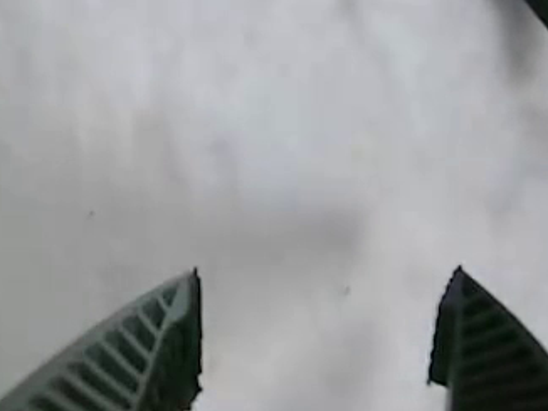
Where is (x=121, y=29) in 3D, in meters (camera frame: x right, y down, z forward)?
(-0.029, -0.033, 0.142)

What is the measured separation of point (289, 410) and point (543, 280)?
0.054 m

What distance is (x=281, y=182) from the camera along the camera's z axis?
5.61 inches

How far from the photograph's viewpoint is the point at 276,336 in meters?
0.148

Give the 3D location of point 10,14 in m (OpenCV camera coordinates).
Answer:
(-0.051, -0.037, 0.144)

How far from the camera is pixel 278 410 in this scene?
0.496 feet

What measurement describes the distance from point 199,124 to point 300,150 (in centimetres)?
2.0

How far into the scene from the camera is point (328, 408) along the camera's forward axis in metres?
0.150

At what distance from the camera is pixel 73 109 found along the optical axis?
14.6 centimetres

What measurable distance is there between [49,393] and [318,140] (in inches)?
2.72

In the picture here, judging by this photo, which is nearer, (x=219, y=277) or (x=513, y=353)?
(x=513, y=353)

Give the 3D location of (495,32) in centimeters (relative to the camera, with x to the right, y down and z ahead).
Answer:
(3.8, -3.0, 13.2)

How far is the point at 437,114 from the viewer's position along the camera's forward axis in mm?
136

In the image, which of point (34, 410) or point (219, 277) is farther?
point (219, 277)

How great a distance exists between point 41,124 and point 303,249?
5.7 cm

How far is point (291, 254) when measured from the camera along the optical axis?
5.71 inches

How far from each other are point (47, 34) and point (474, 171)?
0.084 meters

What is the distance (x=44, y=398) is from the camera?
0.301 ft

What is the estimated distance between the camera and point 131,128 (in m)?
0.145

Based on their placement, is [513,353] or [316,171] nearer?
[513,353]
